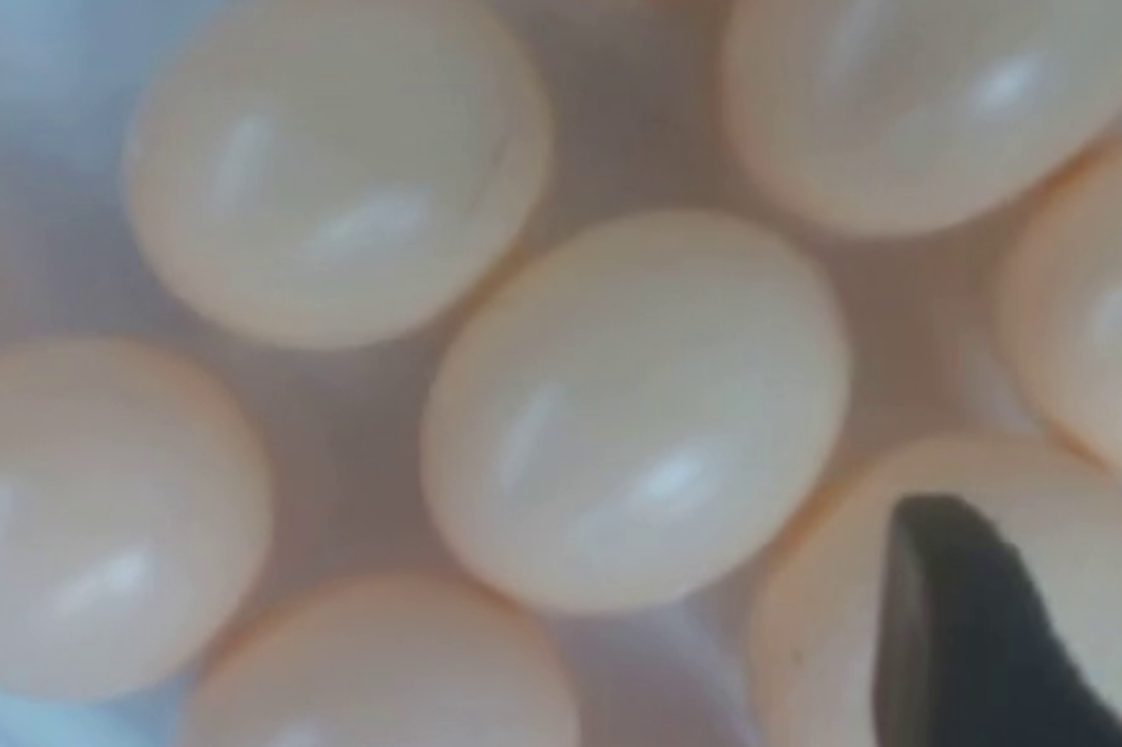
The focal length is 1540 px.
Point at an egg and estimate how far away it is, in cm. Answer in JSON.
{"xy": [636, 411], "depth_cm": 17.4}
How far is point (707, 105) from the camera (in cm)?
18.9
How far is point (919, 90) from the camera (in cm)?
17.0
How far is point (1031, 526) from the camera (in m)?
0.17
